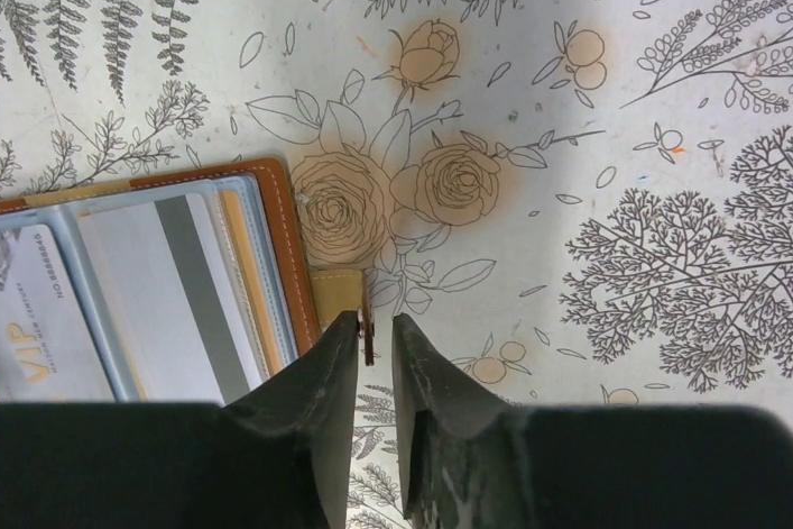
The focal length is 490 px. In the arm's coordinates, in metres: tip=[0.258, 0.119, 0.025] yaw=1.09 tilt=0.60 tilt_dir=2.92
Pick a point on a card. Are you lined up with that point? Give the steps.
Card: pixel (0, 270)
Going straight down, the gripper lands at: (386, 298)
Offset right in the picture: about -0.144 m
Offset up in the picture: about 0.008 m
Picture right, in the arm's axes = (cos(yaw), sin(yaw)) = (cos(1.09), sin(1.09)) = (0.462, 0.887)
Picture up, in the arm's axes = (-sin(yaw), cos(yaw)) = (-0.887, 0.462)
Move = offset right * picture right + offset up * picture up = -0.144 * (0.462, 0.887) + 0.008 * (-0.887, 0.462) = (-0.074, -0.124) m
Goal = tip + move = (0.258, 0.119) + (-0.074, -0.124) = (0.184, -0.005) m
Distance to move = sqrt((-0.074)^2 + (-0.124)^2) = 0.144 m
Lined up (within 0.02 m)? 0.144 >= 0.02, so no
